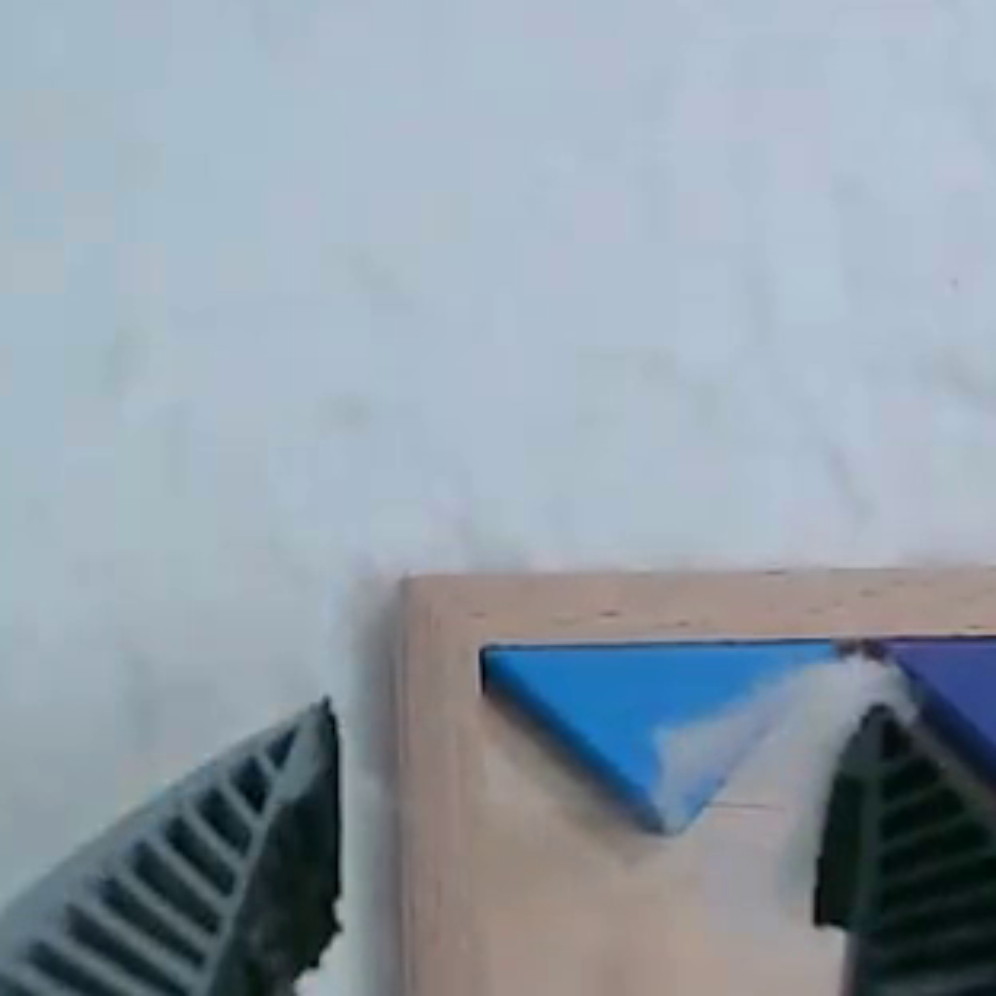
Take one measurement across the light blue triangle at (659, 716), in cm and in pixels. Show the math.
Real span ≈ 2.3 cm
Endpoints: (659, 646), (659, 828)
Span in pixels = 828 − 646 = 182 px
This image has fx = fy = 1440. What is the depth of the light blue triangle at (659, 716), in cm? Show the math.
Distance from the camera = focal length × real span / span in pixels = 1440 × 2.3 / 182 = 18.2 cm
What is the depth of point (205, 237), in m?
0.206
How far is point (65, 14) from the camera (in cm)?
21.4
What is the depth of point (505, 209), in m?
0.212
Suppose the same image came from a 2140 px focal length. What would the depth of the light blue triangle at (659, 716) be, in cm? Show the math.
Distance from the camera = focal length × real span / span in pixels = 2140 × 2.3 / 182 = 27.0 cm
